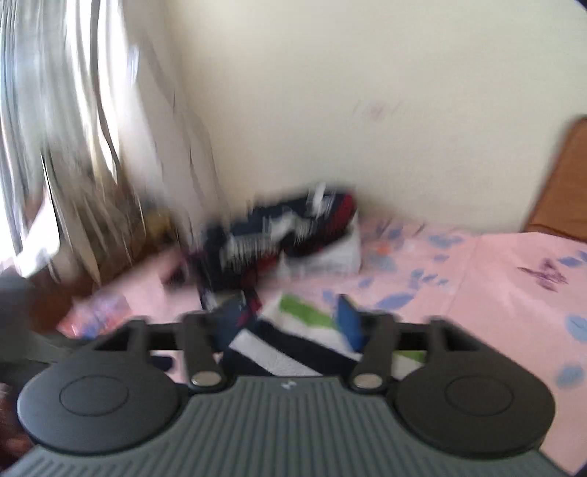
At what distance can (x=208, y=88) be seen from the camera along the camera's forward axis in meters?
0.613

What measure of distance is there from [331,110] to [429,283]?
0.325 m

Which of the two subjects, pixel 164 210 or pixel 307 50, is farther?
pixel 164 210

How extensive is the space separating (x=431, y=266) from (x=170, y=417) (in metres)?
0.448

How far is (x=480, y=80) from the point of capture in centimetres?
24.4

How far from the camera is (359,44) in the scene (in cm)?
33.4

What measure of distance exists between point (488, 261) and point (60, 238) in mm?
1101

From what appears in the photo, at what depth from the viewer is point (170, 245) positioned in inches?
31.50

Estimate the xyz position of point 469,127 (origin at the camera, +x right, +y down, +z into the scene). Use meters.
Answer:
(0.244, -0.153, 0.289)

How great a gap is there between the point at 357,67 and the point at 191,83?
1.649ft

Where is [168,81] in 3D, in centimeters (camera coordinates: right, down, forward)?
(-35.2, -47.6, 66.4)

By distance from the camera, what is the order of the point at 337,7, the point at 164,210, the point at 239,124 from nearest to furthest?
the point at 337,7
the point at 239,124
the point at 164,210

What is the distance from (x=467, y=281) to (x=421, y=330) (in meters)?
0.353

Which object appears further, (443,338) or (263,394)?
(443,338)

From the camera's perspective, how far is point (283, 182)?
1.964ft

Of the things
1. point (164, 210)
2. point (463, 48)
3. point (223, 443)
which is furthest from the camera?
point (164, 210)

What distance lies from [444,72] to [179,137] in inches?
28.24

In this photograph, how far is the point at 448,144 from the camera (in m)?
0.323

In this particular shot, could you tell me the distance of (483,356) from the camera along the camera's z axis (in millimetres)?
57

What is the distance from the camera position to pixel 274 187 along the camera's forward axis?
2.052ft

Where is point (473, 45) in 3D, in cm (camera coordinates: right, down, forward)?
(23.9, -25.2, 22.4)

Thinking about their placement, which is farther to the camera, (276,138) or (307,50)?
(276,138)

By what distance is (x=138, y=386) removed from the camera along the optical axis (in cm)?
5.0
